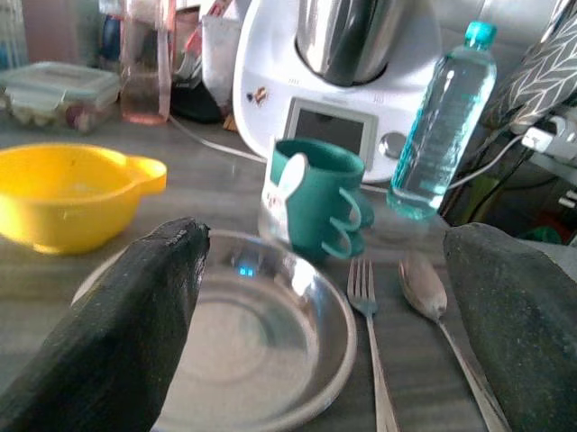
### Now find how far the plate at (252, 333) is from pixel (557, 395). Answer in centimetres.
around 19.3 cm

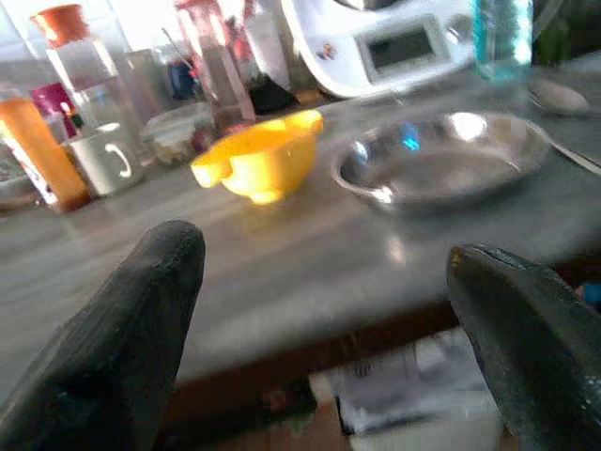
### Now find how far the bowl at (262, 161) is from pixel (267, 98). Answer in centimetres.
around 42.9 cm

